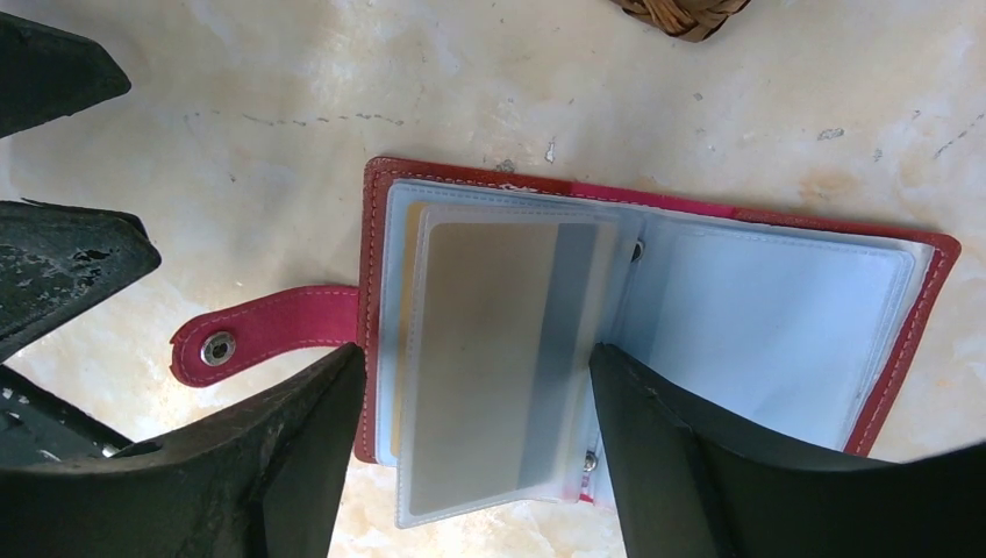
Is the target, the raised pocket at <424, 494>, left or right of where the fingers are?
Left.

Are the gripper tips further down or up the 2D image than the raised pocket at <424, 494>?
Up.

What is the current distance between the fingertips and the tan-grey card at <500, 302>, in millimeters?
20 millimeters.

